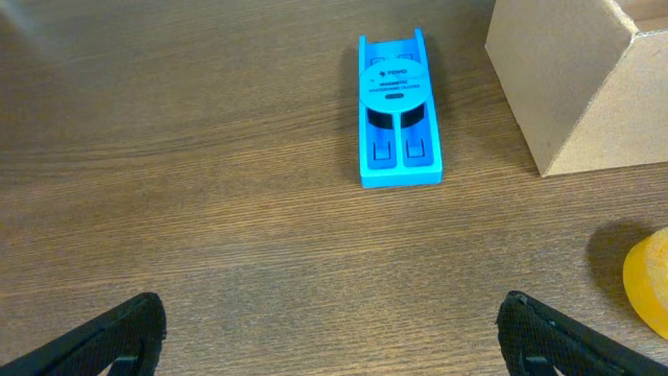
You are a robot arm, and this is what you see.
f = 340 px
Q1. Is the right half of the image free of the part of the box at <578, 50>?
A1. no

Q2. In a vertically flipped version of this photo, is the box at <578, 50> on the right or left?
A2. right

